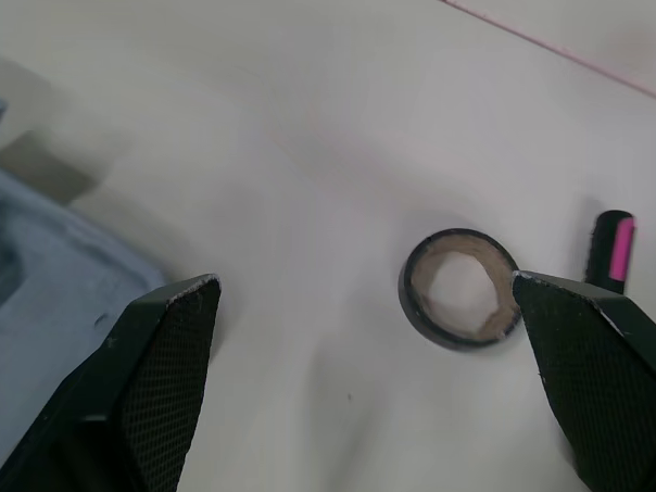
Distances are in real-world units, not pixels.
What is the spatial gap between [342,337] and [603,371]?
3.45 inches

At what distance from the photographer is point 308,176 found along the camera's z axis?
0.545 feet

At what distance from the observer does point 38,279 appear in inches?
5.59

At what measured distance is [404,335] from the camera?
0.482ft

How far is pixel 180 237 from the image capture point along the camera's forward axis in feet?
0.499

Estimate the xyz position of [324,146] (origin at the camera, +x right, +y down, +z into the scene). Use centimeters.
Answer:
(-0.2, -4.0, 17.1)

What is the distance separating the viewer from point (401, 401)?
5.46 inches

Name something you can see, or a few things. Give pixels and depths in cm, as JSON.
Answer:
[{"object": "black tape roll", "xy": [413, 300], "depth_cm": 14.8}]

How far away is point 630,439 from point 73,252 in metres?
0.157

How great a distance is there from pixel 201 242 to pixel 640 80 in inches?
8.11

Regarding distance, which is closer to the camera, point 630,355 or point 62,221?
point 630,355

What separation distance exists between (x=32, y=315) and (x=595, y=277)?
0.194 m

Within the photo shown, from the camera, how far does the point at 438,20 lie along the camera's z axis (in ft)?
0.656

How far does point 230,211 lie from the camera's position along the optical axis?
0.158 m

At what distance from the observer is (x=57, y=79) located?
0.574 ft

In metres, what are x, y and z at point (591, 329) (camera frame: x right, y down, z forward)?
(0.046, 0.014, 0.072)

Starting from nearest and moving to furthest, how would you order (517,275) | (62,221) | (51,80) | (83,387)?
(83,387), (517,275), (62,221), (51,80)

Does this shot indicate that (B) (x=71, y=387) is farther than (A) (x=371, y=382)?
No
